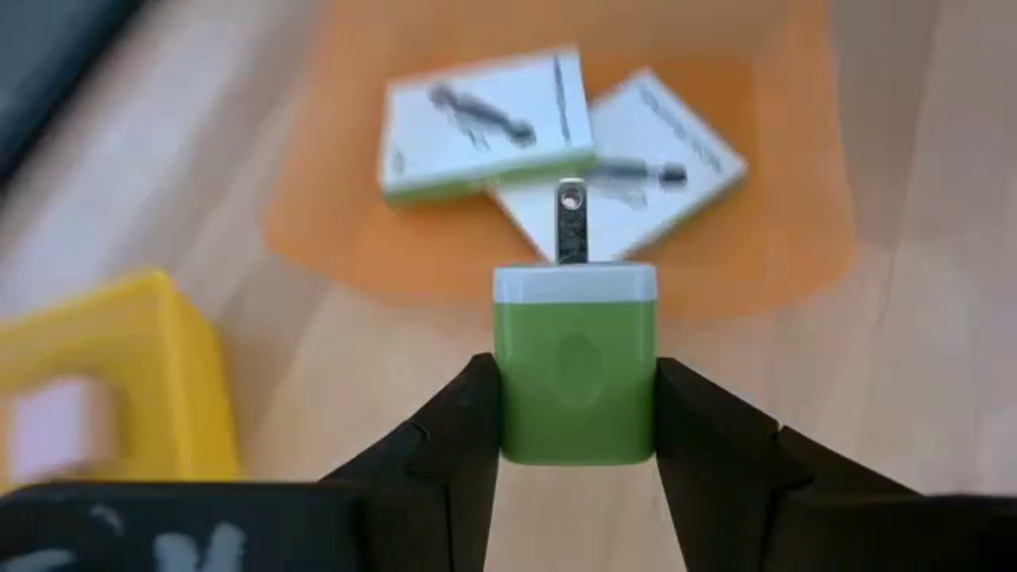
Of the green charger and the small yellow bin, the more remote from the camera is the small yellow bin.
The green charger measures 1.2 inches across.
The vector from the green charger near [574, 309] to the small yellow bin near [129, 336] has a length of 11.0 inches.
